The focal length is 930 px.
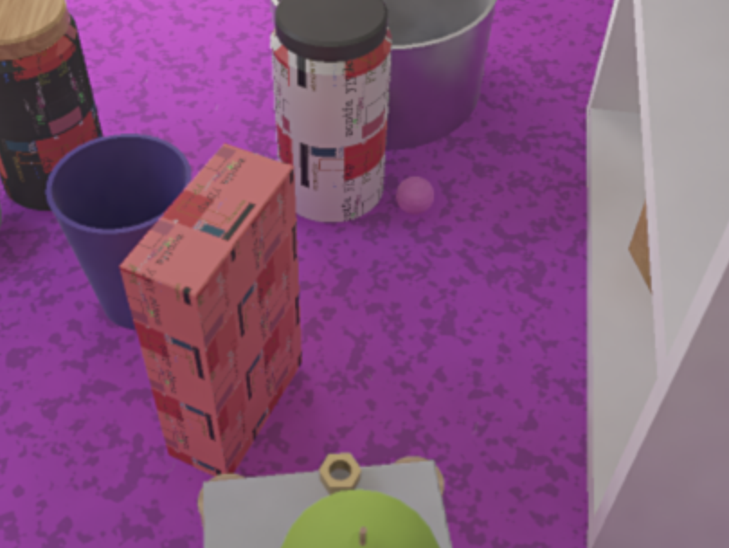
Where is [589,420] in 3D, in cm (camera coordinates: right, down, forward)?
(13.1, 8.5, 55.2)

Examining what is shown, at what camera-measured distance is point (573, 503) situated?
52.1cm

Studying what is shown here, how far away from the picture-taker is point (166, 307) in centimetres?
41.4

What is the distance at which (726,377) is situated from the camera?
37.1 centimetres

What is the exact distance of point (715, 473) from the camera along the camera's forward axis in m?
0.422

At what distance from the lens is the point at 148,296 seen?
41.4cm

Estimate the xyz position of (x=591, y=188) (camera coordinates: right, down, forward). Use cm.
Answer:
(16.0, -6.1, 66.6)

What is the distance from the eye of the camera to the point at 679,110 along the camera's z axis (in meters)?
0.498

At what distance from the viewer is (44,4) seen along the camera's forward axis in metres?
0.571

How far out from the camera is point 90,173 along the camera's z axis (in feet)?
1.842

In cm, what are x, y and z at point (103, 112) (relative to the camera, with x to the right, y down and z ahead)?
(-20.9, -12.9, 73.0)

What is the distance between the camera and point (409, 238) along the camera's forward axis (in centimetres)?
64.9
